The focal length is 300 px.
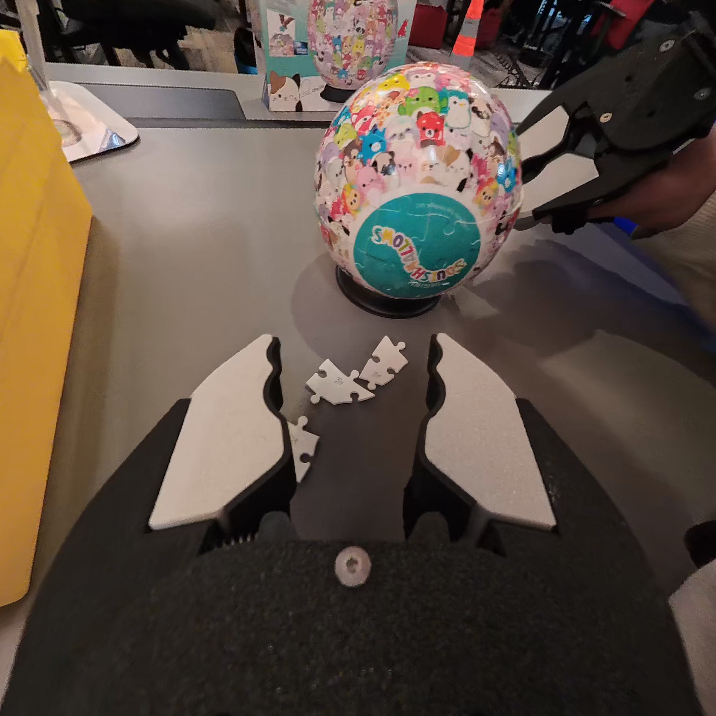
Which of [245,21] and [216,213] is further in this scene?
[245,21]

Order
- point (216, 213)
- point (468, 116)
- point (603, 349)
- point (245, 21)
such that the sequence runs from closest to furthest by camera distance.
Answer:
point (468, 116) → point (603, 349) → point (216, 213) → point (245, 21)

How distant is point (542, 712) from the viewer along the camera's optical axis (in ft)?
0.119

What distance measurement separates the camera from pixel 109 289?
0.686ft

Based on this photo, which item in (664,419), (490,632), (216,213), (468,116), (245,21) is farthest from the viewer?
(245,21)

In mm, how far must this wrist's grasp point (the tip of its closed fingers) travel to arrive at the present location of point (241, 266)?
147

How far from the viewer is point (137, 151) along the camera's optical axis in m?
0.305

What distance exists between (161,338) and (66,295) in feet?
0.190

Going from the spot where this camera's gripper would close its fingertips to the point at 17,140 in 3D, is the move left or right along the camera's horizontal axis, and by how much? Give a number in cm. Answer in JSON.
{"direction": "left", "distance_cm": 17.5}

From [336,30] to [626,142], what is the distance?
1.205ft

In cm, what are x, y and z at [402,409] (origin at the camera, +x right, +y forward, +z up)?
(2.9, 19.1, -3.3)

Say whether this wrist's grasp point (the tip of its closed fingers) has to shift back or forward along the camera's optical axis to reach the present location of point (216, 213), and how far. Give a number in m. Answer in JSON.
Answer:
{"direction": "forward", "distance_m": 0.128}

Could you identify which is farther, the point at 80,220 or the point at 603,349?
the point at 603,349

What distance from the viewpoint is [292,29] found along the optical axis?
34.3cm

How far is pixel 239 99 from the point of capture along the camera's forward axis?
40.4 cm

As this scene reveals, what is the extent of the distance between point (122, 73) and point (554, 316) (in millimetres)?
603

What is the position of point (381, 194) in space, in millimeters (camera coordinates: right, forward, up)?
(11, 146, 79)

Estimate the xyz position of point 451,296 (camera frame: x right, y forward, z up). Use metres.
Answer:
(0.079, 0.254, 0.052)

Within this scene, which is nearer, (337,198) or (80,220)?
(337,198)

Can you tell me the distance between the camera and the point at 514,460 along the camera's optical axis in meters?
0.071

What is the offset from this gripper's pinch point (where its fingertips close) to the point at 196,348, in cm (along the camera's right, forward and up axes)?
(-10.3, 5.1, -0.3)

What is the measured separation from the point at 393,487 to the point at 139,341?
0.180 metres

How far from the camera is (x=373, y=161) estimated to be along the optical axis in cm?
14.3

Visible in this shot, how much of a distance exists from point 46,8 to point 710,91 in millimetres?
1733

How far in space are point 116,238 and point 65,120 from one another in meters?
0.180

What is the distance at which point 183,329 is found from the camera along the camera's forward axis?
201mm

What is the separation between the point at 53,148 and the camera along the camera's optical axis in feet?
0.634
